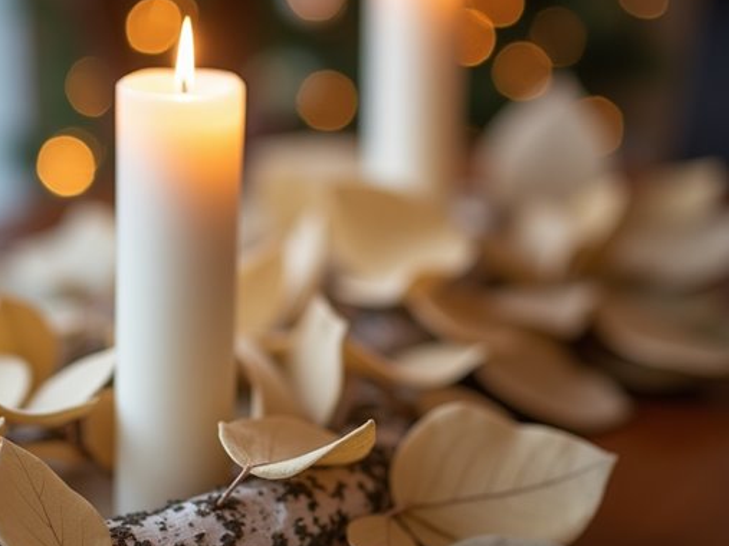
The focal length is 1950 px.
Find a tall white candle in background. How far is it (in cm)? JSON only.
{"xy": [176, 278], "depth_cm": 77.7}
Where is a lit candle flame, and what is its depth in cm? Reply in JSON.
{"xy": [186, 58], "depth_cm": 76.9}
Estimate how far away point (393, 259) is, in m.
0.999
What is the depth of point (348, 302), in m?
1.005
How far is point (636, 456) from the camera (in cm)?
93.5
